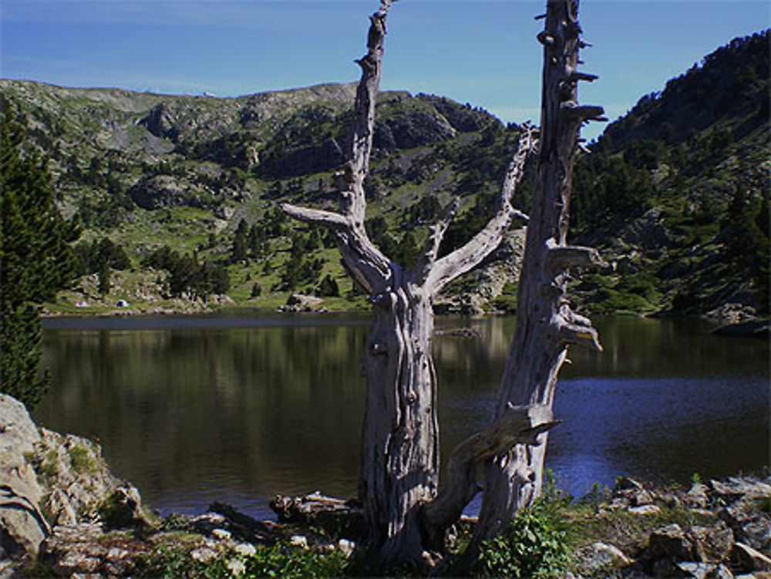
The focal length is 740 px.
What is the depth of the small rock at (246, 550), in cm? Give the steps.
Endpoints: (233, 550), (256, 550)
Actual span ≈ 35.5 cm
Apparent span = 256 - 233 = 23 px
Distance = focal length * actual span / apparent span = 740 * 35.5 / 23 = 1142.2 cm
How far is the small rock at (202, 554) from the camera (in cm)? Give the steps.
Endpoints: (189, 553), (218, 555)
Actual span ≈ 43.3 cm
Apparent span = sqrt((218 - 189)^2 + (555 - 553)^2) = 29 px
Distance = focal length * actual span / apparent span = 740 * 43.3 / 29 = 1104.9 cm
